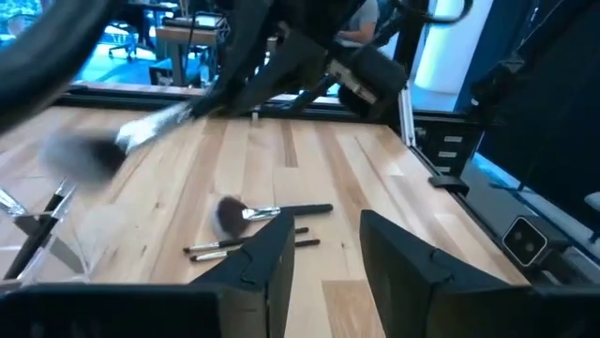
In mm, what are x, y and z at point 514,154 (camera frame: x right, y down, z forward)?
(1631, -136, 2314)

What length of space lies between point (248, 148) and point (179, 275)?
29.0 centimetres

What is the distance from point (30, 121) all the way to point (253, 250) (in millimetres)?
697

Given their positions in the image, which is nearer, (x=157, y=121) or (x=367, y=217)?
(x=367, y=217)

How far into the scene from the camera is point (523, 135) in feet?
7.33

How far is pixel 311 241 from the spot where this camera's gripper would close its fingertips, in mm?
252

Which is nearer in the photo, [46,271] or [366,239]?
[366,239]

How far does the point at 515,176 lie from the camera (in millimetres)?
2312

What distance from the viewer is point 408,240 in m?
0.08

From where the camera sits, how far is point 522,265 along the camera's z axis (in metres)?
0.34

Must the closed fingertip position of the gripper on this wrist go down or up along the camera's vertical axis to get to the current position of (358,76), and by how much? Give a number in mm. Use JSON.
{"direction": "up", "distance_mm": 85}

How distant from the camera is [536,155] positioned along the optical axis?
2.15 metres

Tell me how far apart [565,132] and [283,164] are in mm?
2279

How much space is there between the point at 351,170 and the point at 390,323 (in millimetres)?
441

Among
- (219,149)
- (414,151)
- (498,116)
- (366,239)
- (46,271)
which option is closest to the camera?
(366,239)

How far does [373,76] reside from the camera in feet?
0.68

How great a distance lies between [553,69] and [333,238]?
7.990ft

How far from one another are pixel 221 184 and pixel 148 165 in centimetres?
12.5

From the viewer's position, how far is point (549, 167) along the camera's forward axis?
2.06 meters

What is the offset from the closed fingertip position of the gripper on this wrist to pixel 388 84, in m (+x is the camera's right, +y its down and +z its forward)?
(0.049, -0.079, 0.098)

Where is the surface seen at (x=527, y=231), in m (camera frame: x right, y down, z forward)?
(0.257, 0.067, 0.343)

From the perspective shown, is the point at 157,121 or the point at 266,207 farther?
the point at 266,207

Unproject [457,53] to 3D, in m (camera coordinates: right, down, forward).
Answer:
(1.651, -1.258, 3.211)

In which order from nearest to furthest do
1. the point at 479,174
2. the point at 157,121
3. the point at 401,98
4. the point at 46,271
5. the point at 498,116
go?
the point at 157,121 → the point at 46,271 → the point at 401,98 → the point at 498,116 → the point at 479,174

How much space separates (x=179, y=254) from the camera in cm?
32.2

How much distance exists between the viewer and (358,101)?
0.22m

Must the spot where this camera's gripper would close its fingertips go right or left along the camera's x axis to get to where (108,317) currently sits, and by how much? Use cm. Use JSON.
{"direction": "left", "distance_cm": 3.3}
